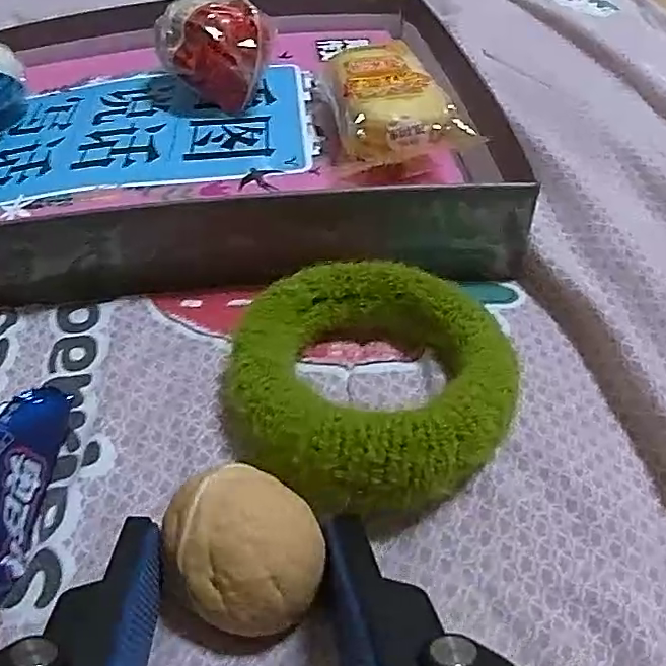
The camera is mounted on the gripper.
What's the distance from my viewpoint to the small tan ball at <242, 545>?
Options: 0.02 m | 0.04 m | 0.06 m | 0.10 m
0.10 m
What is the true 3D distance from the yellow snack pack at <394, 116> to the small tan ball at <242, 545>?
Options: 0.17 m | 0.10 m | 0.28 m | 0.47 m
0.17 m
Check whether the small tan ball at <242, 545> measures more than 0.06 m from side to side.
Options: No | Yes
No
